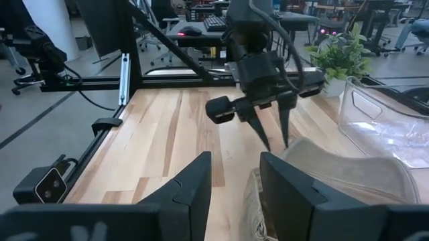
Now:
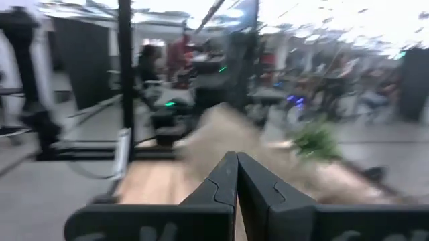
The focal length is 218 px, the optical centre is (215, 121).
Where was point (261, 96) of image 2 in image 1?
[284, 19]
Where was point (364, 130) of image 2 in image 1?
[411, 64]
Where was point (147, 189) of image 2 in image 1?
[150, 114]
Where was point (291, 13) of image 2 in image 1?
out of view
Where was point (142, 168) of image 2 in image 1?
[146, 95]
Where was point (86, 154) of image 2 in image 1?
[91, 83]
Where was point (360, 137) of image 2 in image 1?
[403, 72]
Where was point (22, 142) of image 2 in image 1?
hidden
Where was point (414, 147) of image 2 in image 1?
out of view
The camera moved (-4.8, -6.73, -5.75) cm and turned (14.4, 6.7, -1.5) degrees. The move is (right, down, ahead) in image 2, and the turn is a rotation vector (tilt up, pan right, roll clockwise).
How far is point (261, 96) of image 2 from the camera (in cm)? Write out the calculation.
Match in image 1: (284, 19)
Lens distortion: small
With the camera's turn undone = (284, 19) rotated by (-14.4, -6.7, 1.5) degrees = (254, 83)
Shift in y = 83 − 96 = -13 px
Pixels from centre = 83 − 121 = -38 px
Depth = (focal length × move down − pixels from centre × move ahead) ÷ shift = (218 × (-6.73) − (-38) × (-5.75)) ÷ (-13) = (-1467.14 − 218.5) ÷ (-13) = -1685.64 ÷ (-13) = 129.7 cm
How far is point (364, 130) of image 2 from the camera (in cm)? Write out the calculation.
Match in image 1: (411, 64)
Lens distortion: small
With the camera's turn undone = (411, 64) rotated by (-14.4, -6.7, 1.5) degrees = (365, 127)
Shift in y = 127 − 130 = -3 px, too small to triangulate
Depth ≈ 395.7 cm
